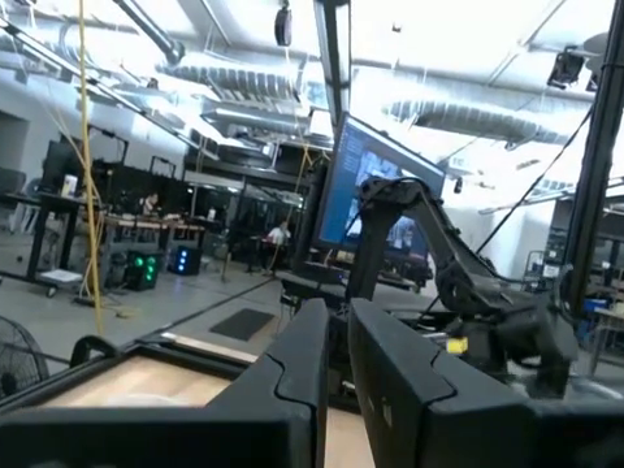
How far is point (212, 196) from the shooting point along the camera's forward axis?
19.226 ft

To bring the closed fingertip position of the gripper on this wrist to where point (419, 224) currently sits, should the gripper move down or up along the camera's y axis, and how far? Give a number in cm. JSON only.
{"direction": "up", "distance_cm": 3.5}

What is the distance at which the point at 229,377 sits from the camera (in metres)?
0.744

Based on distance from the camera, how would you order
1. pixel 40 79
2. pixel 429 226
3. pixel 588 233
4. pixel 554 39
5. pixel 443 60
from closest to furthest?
pixel 429 226
pixel 588 233
pixel 554 39
pixel 443 60
pixel 40 79

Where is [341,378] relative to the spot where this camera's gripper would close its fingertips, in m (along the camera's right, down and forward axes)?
(0.046, 0.239, 0.642)

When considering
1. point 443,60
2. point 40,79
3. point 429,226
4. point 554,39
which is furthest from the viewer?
point 40,79

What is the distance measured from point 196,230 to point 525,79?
13.945 ft

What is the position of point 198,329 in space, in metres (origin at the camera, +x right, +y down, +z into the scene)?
(-0.982, 0.822, 3.575)

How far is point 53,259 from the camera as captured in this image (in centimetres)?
415.6

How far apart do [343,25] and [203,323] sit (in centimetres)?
270.6

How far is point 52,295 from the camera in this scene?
141.42 inches

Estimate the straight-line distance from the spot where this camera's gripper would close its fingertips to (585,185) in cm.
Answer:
75.3

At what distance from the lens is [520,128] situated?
4218 millimetres

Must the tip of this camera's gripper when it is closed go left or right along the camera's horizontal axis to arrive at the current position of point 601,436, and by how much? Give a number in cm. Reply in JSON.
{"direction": "right", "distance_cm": 1.9}

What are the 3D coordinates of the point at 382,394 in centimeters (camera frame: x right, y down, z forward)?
(1.3, 3.0, 7.9)

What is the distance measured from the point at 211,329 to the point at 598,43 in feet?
12.741

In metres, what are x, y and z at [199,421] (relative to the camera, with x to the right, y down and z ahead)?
(-0.009, 0.016, 0.034)

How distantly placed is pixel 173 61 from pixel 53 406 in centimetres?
453.3

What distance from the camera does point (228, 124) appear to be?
222.68 inches

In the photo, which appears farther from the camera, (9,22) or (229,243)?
(229,243)

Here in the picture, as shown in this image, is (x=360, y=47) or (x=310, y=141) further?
(x=310, y=141)

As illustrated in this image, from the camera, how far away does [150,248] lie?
4.819 m

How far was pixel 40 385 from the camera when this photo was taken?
53.6 centimetres

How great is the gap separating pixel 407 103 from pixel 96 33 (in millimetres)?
3407

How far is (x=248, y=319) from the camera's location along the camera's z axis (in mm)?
4257

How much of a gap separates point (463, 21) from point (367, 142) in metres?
2.834

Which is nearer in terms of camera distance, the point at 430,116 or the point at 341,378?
the point at 341,378
